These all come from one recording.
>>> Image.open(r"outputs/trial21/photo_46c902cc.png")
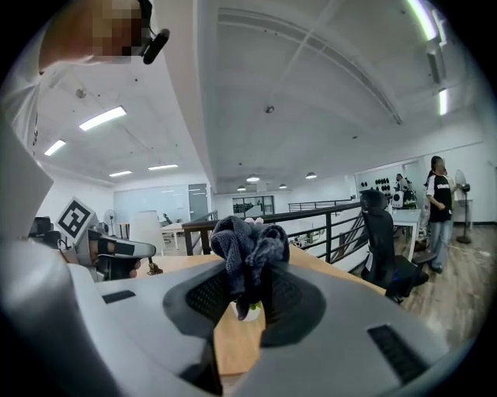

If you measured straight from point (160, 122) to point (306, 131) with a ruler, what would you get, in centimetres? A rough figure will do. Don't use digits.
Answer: four hundred sixty-six centimetres
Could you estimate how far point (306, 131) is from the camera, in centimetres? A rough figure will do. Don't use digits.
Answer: three hundred fifty-three centimetres
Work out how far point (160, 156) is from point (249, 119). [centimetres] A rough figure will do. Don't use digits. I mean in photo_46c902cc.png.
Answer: four hundred seven centimetres
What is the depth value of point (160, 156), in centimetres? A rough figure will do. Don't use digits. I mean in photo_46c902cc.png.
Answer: four hundred thirty centimetres
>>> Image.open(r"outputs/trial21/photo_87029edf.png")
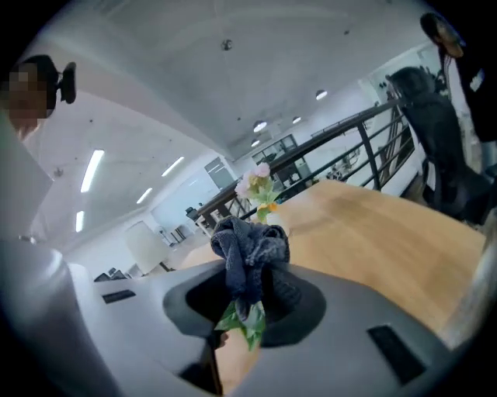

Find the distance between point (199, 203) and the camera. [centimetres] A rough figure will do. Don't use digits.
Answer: five hundred fifty-six centimetres
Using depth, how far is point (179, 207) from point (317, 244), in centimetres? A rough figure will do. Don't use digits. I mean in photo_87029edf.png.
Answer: six hundred forty-five centimetres
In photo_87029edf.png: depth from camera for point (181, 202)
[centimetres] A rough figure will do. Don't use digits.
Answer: five hundred fifty-four centimetres
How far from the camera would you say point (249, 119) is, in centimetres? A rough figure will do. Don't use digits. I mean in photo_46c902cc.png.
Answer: two hundred ninety-five centimetres
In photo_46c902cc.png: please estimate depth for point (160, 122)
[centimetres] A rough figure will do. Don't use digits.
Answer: two hundred fifty-nine centimetres
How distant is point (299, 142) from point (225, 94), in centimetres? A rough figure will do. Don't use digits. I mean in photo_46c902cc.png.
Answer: three hundred forty-two centimetres
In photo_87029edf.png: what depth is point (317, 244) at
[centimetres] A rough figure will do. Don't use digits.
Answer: thirty-three centimetres
